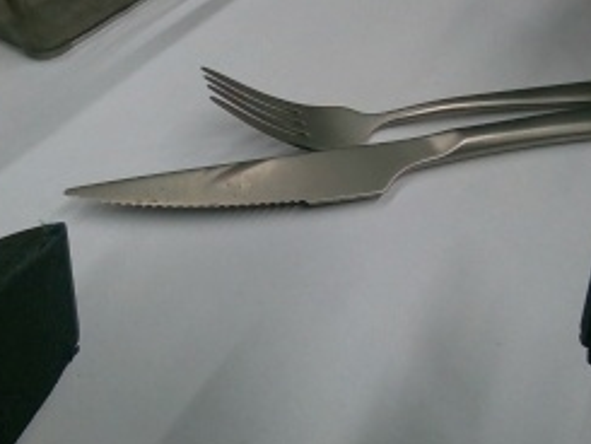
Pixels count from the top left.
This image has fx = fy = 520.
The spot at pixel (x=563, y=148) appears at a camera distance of 0.18 m.
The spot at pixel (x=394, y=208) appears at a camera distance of 0.16 m.
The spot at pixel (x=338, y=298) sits 0.14 m from the camera.
